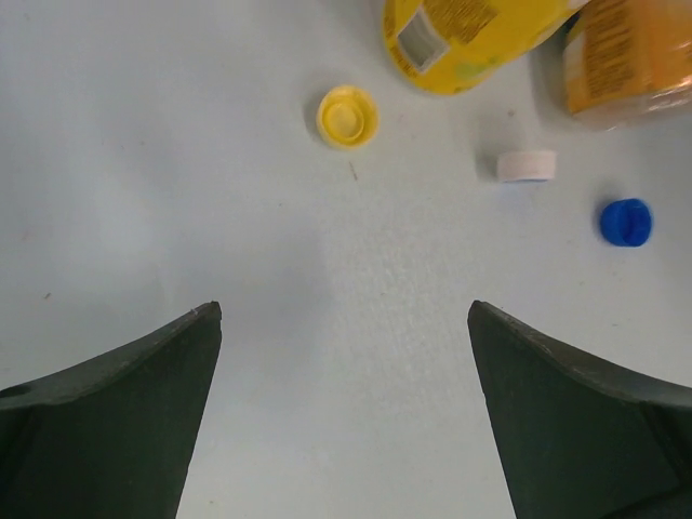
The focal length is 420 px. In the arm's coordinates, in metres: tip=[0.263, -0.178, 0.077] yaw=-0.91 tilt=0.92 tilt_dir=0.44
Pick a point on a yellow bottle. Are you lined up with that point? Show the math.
Yellow bottle: pixel (448, 43)
Going straight down, the gripper lands at: (308, 298)
Gap right in the image ~ 0.054 m
Gap up in the image ~ 0.114 m
Image right, in the arm's axes = (cos(yaw), sin(yaw)) = (cos(-0.91), sin(-0.91)) = (0.614, -0.790)
Image up, in the arm's axes = (-sin(yaw), cos(yaw)) = (0.790, 0.614)
Move = gap right * image right + gap up * image up = 0.054 * (0.614, -0.790) + 0.114 * (0.790, 0.614) = (0.123, 0.027) m
New position = tip + move = (0.263, -0.178) + (0.123, 0.027) = (0.386, -0.151) m
Distance to move = sqrt(0.123**2 + 0.027**2) = 0.126 m
Lined up (within 0.02 m)? 0.126 >= 0.02, so no
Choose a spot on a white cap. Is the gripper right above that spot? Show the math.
White cap: pixel (517, 167)
Going straight down, the gripper lands at: (308, 298)
Gap right in the image ~ 0.108 m
Gap up in the image ~ 0.068 m
Image right, in the arm's axes = (cos(yaw), sin(yaw)) = (cos(-0.91), sin(-0.91)) = (0.614, -0.790)
Image up, in the arm's axes = (-sin(yaw), cos(yaw)) = (0.790, 0.614)
Move = gap right * image right + gap up * image up = 0.108 * (0.614, -0.790) + 0.068 * (0.790, 0.614) = (0.120, -0.044) m
New position = tip + move = (0.263, -0.178) + (0.120, -0.044) = (0.383, -0.222) m
Distance to move = sqrt(0.120**2 + (-0.044)**2) = 0.128 m
Lined up (within 0.02 m)? 0.128 >= 0.02, so no
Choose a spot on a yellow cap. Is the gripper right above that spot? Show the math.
Yellow cap: pixel (347, 114)
Going straight down, the gripper lands at: (308, 298)
Gap right in the image ~ 0.020 m
Gap up in the image ~ 0.094 m
Image right, in the arm's axes = (cos(yaw), sin(yaw)) = (cos(-0.91), sin(-0.91)) = (0.614, -0.790)
Image up, in the arm's axes = (-sin(yaw), cos(yaw)) = (0.790, 0.614)
Move = gap right * image right + gap up * image up = 0.020 * (0.614, -0.790) + 0.094 * (0.790, 0.614) = (0.087, 0.042) m
New position = tip + move = (0.263, -0.178) + (0.087, 0.042) = (0.350, -0.136) m
Distance to move = sqrt(0.087**2 + 0.042**2) = 0.097 m
Lined up (within 0.02 m)? 0.097 >= 0.02, so no
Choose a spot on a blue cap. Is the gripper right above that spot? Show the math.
Blue cap: pixel (625, 218)
Going straight down, the gripper lands at: (308, 298)
Gap right in the image ~ 0.200 m
Gap up in the image ~ 0.044 m
Image right, in the arm's axes = (cos(yaw), sin(yaw)) = (cos(-0.91), sin(-0.91)) = (0.614, -0.790)
Image up, in the arm's axes = (-sin(yaw), cos(yaw)) = (0.790, 0.614)
Move = gap right * image right + gap up * image up = 0.200 * (0.614, -0.790) + 0.044 * (0.790, 0.614) = (0.158, -0.131) m
New position = tip + move = (0.263, -0.178) + (0.158, -0.131) = (0.421, -0.309) m
Distance to move = sqrt(0.158**2 + (-0.131)**2) = 0.205 m
Lined up (within 0.02 m)? 0.205 >= 0.02, so no
